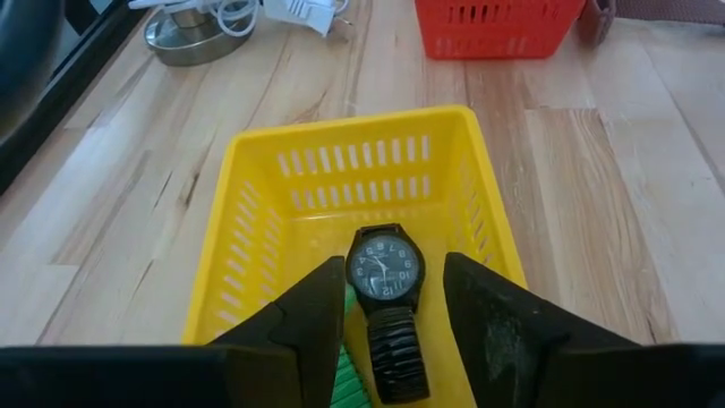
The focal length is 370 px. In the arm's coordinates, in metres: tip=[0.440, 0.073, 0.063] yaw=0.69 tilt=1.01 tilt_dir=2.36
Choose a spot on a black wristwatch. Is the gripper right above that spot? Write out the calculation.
Black wristwatch: pixel (385, 297)
Where the gripper would land: (409, 326)
Error right in the image ≈ -0.009 m
Error up in the image ≈ 0.014 m
Image right, in the arm's axes = (cos(yaw), sin(yaw)) = (cos(0.69), sin(0.69)) = (0.771, 0.637)
Image up, in the arm's axes = (-sin(yaw), cos(yaw)) = (-0.637, 0.771)
Move = error right × image right + error up × image up = -0.009 × (0.771, 0.637) + 0.014 × (-0.637, 0.771) = (-0.016, 0.005) m
Target = tip + move = (0.440, 0.073) + (-0.016, 0.005) = (0.424, 0.078) m
Length of the move = √((-0.016)² + 0.005²) = 0.017 m
Lined up (within 0.02 m)? 0.017 < 0.02, so yes
